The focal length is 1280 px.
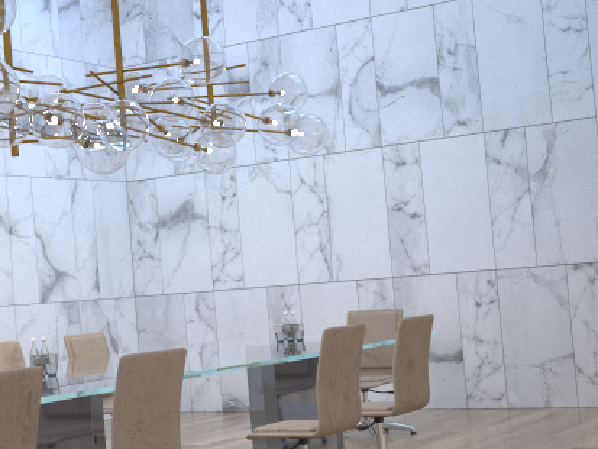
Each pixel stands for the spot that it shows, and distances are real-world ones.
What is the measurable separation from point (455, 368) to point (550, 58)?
2918 mm

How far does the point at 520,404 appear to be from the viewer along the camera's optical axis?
11.8m

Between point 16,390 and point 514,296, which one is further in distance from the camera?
point 514,296

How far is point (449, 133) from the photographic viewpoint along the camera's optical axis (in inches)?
478

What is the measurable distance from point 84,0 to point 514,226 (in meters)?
5.08

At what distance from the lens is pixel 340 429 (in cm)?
708

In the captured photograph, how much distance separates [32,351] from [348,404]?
1.76 metres

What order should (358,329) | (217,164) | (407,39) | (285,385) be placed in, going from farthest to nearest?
(407,39), (285,385), (217,164), (358,329)

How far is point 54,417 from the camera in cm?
667

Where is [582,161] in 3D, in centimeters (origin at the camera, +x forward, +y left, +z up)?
(1159, -244, 55)

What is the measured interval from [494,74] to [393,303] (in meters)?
2.32

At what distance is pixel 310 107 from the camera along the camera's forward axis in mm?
12815

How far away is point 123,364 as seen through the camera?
207 inches

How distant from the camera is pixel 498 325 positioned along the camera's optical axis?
11.9m

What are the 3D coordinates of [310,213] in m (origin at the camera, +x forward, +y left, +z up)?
(12.81, -0.11, 0.11)

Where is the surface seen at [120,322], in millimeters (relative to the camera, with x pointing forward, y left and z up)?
(13518, 1885, -1039)

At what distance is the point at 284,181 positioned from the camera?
42.5 feet

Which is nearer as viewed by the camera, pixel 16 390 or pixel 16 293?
pixel 16 390

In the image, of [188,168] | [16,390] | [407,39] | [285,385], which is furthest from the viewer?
[188,168]

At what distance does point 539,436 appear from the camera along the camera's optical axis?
974 centimetres

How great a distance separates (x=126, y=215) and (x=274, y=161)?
1.86 m

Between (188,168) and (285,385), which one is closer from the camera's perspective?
(285,385)

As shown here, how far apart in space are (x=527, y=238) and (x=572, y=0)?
2.11 m
